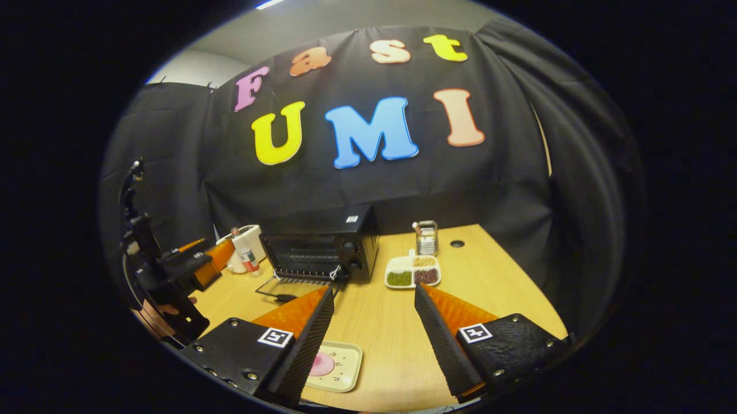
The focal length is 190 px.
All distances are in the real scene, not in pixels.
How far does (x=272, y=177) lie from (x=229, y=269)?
541 mm

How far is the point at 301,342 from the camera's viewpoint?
0.066 metres

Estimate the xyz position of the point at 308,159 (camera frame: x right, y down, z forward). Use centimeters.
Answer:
(-26.9, -25.4, 74.7)

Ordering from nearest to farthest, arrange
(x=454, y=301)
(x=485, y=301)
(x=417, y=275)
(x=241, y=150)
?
1. (x=454, y=301)
2. (x=485, y=301)
3. (x=417, y=275)
4. (x=241, y=150)

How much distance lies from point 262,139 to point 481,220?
3.694 feet

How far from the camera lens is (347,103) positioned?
2.163 ft

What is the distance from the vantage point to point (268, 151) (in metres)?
0.761

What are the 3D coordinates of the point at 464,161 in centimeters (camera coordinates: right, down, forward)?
(38.5, -23.1, 66.3)

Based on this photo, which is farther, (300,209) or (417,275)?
(300,209)

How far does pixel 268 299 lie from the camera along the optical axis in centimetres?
42.9

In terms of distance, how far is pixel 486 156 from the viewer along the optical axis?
2.098 feet

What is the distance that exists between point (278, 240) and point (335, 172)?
39.3 cm

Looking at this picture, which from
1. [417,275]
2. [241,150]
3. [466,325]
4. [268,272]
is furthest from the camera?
[241,150]

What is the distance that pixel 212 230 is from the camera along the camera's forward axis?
84.9 cm

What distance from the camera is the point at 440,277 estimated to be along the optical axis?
0.446 metres

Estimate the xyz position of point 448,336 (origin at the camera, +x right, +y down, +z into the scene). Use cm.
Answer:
(4.0, 7.4, 6.8)

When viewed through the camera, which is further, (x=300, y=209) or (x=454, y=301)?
(x=300, y=209)

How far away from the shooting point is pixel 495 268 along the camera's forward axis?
43.3cm

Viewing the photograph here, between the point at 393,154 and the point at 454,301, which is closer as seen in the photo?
the point at 454,301

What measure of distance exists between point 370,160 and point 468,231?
1.752ft

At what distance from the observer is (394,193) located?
0.741m

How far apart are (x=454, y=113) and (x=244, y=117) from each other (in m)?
1.061

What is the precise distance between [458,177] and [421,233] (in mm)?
313
